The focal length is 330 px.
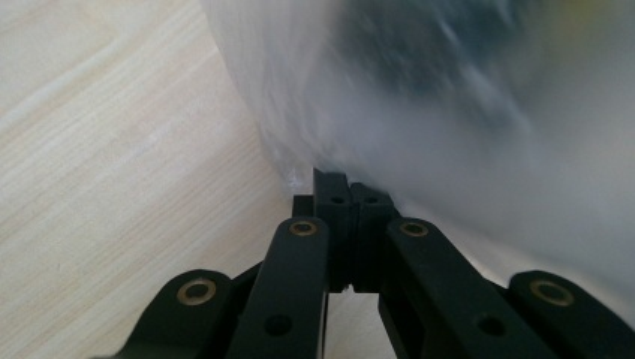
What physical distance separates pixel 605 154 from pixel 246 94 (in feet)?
0.535

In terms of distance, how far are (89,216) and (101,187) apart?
1.2 cm

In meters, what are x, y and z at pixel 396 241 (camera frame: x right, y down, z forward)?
(0.018, 0.014, 0.073)

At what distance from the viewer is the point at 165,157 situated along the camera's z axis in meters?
0.132

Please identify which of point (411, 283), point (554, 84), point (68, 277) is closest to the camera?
point (411, 283)

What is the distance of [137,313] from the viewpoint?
124 mm

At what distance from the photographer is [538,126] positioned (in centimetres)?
14.2

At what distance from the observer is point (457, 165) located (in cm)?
13.4

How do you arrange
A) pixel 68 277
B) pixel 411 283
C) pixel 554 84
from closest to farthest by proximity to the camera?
pixel 411 283, pixel 68 277, pixel 554 84

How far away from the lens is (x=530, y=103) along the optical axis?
0.143 m

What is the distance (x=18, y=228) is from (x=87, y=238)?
0.025 metres

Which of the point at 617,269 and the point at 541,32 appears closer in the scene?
the point at 617,269

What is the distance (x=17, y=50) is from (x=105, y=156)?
0.187 ft

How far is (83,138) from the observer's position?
0.425ft

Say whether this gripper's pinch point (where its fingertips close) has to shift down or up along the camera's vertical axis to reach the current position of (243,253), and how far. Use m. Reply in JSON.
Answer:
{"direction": "down", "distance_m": 0.028}

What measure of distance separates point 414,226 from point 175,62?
0.118 meters

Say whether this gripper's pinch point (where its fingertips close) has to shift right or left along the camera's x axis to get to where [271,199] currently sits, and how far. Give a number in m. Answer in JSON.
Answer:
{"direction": "left", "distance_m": 0.029}

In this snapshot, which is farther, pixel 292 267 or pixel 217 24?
pixel 217 24

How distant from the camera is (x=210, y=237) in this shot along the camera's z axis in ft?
0.425

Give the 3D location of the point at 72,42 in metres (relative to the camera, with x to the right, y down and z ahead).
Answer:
(-0.102, -0.057, 0.134)

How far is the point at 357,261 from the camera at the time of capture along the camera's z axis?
0.282ft

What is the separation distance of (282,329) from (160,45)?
0.434 feet

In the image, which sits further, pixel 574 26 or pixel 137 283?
pixel 574 26

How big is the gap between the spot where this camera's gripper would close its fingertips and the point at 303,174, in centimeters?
2.2

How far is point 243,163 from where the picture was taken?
134 mm

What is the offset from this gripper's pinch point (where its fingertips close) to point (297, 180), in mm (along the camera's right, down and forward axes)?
(-18, -2, 18)

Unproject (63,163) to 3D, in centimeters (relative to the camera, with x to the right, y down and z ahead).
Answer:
(-10.1, -0.6, 12.8)
